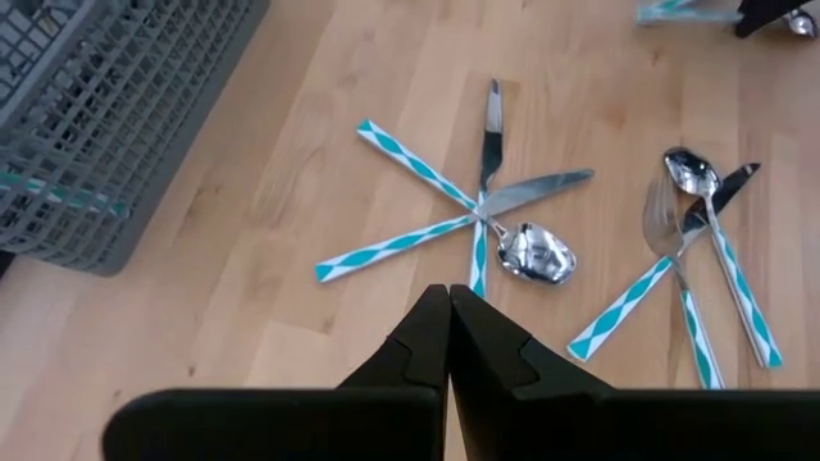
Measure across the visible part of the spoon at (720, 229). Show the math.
Real size ≈ 17.2 cm
Edges: (681, 147), (782, 361)
Apparent size = sqrt((782 - 681)^2 + (361 - 147)^2) = 237 px
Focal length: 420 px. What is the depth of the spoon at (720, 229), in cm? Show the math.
Distance = focal length * real size / apparent size = 420 * 17.2 / 237 = 30.5 cm
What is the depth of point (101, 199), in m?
0.278
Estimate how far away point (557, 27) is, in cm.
38.8
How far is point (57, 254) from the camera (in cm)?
26.4
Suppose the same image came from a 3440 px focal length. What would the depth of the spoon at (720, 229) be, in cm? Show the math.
Distance = focal length * real size / apparent size = 3440 * 17.2 / 237 = 249.7 cm
